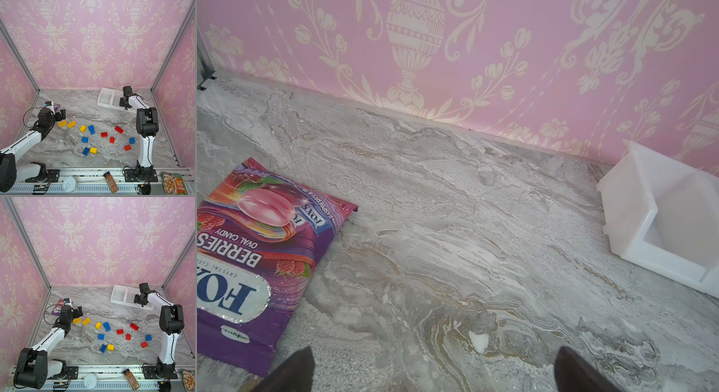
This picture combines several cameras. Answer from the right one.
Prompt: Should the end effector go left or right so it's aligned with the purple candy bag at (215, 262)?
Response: left

